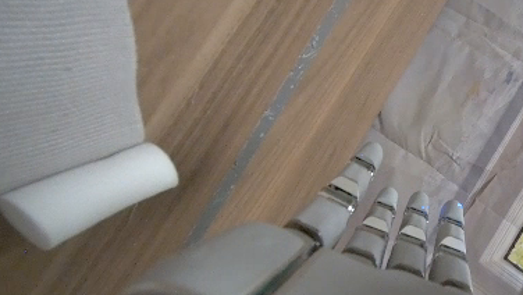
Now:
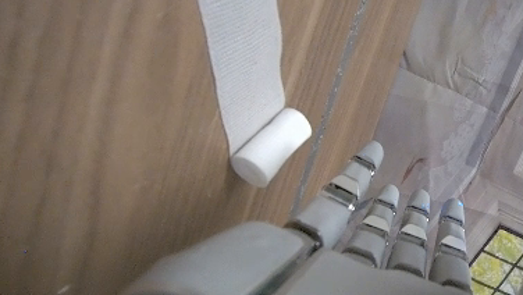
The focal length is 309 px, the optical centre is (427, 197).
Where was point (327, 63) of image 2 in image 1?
[246, 101]
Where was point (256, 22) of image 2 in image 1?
[71, 13]
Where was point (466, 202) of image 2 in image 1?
hidden
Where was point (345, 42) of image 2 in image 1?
[282, 84]
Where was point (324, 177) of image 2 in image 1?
hidden
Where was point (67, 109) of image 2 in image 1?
out of view
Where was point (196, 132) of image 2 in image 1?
out of view
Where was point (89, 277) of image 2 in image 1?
out of view
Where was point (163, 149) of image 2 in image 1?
out of view
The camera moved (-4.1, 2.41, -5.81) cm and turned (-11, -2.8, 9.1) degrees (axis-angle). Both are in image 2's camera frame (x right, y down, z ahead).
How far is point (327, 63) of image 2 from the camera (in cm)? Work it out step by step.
In image 1: (246, 101)
Lens distortion: small, but non-square pixels can throw off triangulation
Depth by eye ≈ 26.5 cm
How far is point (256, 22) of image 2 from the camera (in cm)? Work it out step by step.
In image 1: (71, 13)
Lens distortion: small, but non-square pixels can throw off triangulation
Depth by eye ≈ 16.3 cm
